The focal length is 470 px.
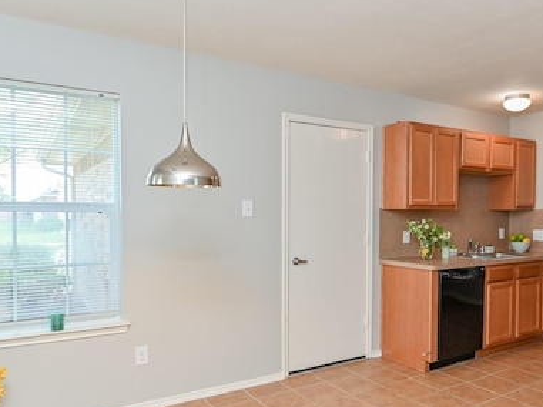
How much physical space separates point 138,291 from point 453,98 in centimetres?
334

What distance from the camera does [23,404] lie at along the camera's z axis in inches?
112

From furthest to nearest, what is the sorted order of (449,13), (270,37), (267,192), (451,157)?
(451,157) > (267,192) > (270,37) > (449,13)

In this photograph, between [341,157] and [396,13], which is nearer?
[396,13]

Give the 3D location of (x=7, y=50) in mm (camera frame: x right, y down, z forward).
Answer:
(-1479, -860, 2868)

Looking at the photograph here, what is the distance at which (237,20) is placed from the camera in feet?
9.22

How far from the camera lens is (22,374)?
285cm

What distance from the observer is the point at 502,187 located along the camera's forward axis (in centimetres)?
496

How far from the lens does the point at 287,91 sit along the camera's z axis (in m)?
3.78

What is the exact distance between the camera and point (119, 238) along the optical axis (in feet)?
10.3

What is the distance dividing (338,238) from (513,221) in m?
2.55

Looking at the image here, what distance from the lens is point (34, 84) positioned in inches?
116

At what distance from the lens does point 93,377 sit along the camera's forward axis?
9.95ft

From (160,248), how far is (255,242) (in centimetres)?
72

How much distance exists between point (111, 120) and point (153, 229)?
0.75 m

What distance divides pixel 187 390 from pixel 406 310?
191 centimetres

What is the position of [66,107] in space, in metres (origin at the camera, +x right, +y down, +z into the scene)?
(-1.24, -0.58, 3.04)

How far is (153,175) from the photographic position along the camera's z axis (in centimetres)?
214

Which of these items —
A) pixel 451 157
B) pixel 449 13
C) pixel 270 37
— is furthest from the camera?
pixel 451 157

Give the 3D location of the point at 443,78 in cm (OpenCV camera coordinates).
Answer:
(142, -102, 383)

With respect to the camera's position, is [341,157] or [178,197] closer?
[178,197]

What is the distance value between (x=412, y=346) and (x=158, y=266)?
2.20 meters

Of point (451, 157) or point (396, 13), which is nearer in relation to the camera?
point (396, 13)
